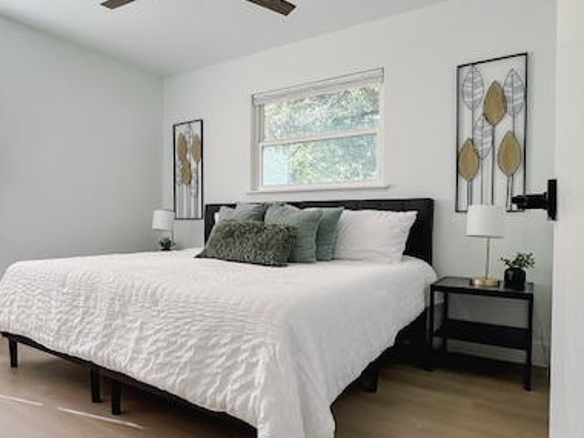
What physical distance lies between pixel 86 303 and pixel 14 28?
8.72ft

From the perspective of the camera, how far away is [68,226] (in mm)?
3560

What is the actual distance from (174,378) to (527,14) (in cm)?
319

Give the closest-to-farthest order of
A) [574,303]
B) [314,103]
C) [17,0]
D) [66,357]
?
[574,303] < [66,357] < [17,0] < [314,103]

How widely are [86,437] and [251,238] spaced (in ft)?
4.65

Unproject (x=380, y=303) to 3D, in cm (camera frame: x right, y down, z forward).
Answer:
(43, 44, 214)

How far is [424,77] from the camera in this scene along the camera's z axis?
3.33 metres

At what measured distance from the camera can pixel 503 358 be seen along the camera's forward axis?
306 cm

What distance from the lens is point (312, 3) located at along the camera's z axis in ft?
10.3

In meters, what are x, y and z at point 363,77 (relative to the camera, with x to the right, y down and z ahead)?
(0.56, -1.17, 3.55)

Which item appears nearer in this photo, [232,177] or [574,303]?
[574,303]

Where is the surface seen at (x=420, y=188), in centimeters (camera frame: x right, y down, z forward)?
(96, -23, 334)

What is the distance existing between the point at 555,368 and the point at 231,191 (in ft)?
11.7

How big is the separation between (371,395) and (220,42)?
315 centimetres

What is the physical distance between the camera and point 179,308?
5.30 ft

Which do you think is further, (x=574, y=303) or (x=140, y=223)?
(x=140, y=223)

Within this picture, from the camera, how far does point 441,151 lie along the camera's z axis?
10.7 ft

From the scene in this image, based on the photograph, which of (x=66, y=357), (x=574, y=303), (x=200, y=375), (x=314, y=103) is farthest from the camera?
(x=314, y=103)

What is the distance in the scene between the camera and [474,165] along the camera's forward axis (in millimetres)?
3142

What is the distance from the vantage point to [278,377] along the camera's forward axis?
4.45ft

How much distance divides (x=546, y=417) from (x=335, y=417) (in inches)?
40.7

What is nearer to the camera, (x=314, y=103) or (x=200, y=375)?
(x=200, y=375)

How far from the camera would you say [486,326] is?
9.46 feet
